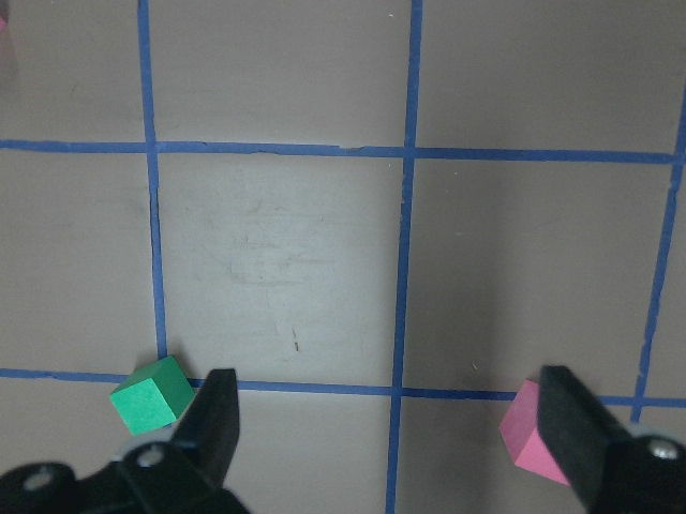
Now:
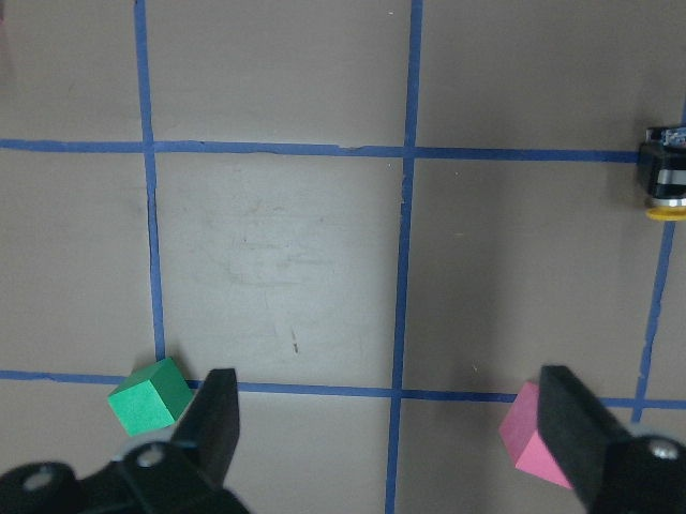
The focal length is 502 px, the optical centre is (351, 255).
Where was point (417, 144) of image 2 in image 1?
[417, 144]
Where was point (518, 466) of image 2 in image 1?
[517, 463]
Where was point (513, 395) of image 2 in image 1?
[513, 393]
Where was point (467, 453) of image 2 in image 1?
[467, 451]
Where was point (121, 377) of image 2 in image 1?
[123, 375]
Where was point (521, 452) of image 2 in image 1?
[521, 450]
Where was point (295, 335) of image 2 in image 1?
[296, 334]
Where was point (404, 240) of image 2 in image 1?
[404, 239]
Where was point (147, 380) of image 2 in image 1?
[149, 378]
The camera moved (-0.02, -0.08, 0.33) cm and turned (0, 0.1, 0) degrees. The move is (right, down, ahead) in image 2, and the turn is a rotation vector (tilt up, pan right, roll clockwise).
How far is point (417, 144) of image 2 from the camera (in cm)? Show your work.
Match in image 1: (417, 144)
Lens distortion: small
Corrected for the turn = (417, 144) rotated by (0, -0.1, 0) degrees = (416, 144)
Disparity in x = 416 - 417 = -1 px, too small to triangulate
Depth ≈ 44.8 cm
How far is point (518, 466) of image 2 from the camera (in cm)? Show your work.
Match in image 1: (517, 463)
Lens distortion: small
Corrected for the turn = (517, 463) rotated by (0, -0.1, 0) degrees = (516, 463)
Disparity in y = 463 - 466 = -3 px, too small to triangulate
Depth ≈ 44.6 cm
